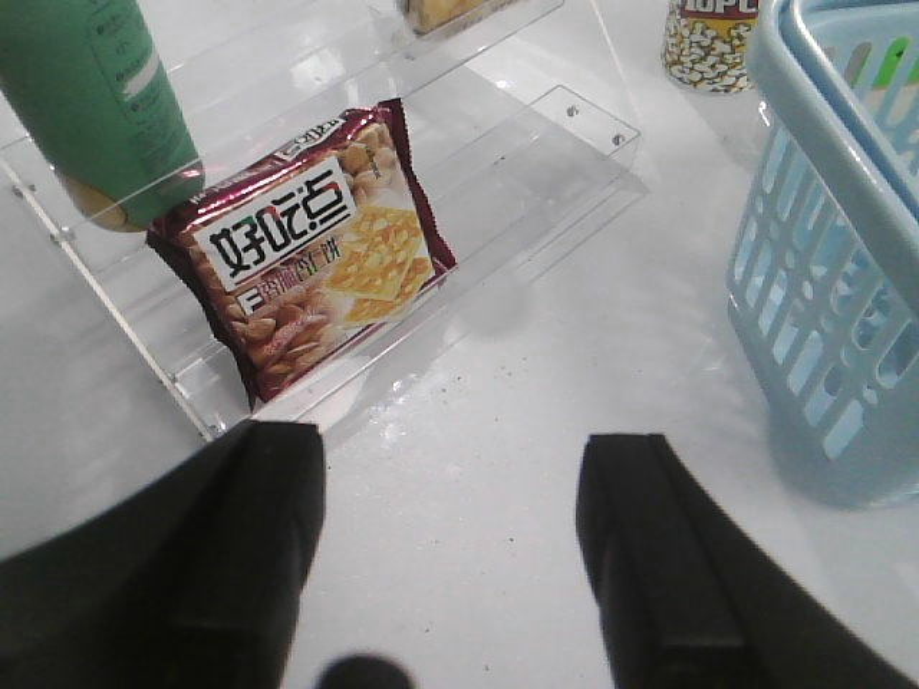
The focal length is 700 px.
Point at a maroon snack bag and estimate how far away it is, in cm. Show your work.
Position in the image: (313, 247)
Edges: (205, 313), (416, 182)
Size in pixels = √((416 - 205)² + (313 - 182)²) = 248 px
Real size ≈ 13.5 cm
Depth = focal length × real size / size in pixels = 700 × 13.5 / 248 = 38.1 cm
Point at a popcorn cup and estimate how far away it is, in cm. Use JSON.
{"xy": [707, 32], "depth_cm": 52.8}
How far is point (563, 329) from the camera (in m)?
0.44
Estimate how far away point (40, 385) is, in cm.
42.2
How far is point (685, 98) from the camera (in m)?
0.57
